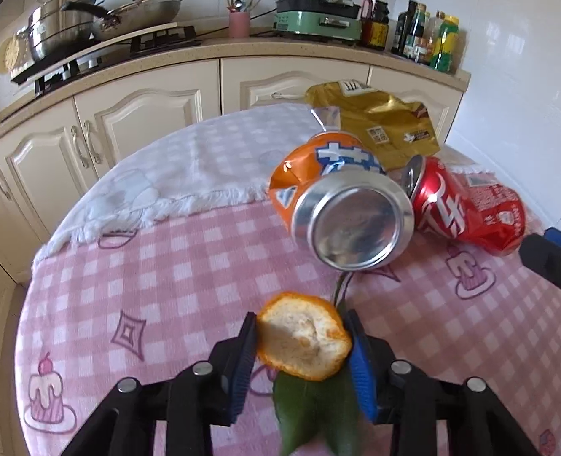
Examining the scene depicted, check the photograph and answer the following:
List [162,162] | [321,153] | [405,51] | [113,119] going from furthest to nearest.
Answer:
[405,51], [113,119], [162,162], [321,153]

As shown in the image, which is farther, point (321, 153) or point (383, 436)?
point (321, 153)

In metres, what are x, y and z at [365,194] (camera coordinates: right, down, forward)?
(0.039, -0.016, 0.116)

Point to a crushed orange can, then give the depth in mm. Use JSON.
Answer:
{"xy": [339, 207], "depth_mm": 118}

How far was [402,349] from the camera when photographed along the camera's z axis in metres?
0.119

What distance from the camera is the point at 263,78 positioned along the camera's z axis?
1.921 feet

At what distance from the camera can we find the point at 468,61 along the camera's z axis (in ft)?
1.981

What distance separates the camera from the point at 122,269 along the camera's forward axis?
14.9 centimetres

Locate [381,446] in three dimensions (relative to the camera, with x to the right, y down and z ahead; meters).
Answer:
(0.045, 0.101, 0.081)

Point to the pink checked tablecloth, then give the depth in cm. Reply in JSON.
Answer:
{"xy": [171, 274], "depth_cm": 14.9}

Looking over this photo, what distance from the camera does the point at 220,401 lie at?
63 millimetres

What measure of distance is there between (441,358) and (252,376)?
0.347ft

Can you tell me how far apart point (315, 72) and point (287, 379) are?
2.289 ft

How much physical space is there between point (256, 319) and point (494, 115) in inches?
37.56

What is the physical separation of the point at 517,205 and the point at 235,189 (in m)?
0.228

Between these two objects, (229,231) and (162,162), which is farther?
(162,162)

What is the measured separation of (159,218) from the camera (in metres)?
0.181

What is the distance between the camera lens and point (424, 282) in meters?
0.151

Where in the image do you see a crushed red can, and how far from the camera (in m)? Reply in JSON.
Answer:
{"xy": [466, 212], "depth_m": 0.146}

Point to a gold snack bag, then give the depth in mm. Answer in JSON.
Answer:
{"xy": [378, 114], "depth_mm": 230}

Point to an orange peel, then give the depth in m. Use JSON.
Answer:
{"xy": [303, 342], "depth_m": 0.103}

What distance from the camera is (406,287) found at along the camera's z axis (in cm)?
14.8
